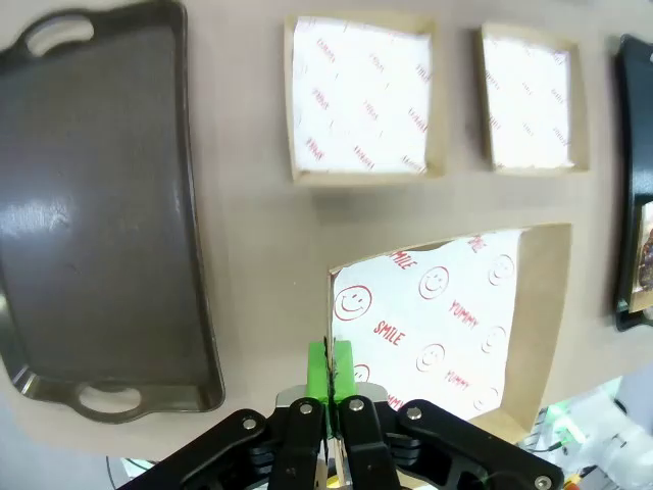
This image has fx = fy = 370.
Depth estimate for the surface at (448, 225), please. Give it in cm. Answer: The distance between the lens and the surface at (448, 225) is 34.0 cm.
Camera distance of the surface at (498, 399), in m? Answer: In camera coordinates, the surface at (498, 399) has a depth of 0.180 m.
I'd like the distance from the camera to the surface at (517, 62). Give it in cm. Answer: The surface at (517, 62) appears at a camera distance of 30.5 cm.
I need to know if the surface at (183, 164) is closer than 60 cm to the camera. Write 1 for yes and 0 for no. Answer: 1
